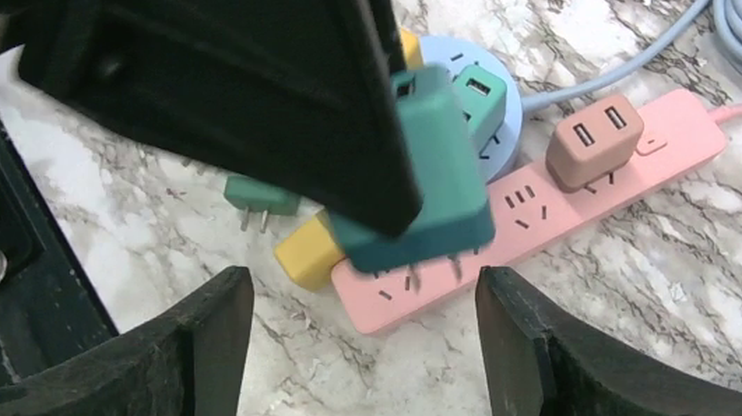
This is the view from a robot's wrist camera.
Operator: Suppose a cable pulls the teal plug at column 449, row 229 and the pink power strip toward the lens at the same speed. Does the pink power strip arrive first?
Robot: No.
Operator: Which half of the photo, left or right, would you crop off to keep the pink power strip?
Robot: Left.
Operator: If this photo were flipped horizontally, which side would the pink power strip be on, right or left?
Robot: Left.
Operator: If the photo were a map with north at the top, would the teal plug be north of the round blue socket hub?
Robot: No.
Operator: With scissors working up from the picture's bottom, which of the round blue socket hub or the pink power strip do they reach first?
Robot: The pink power strip.
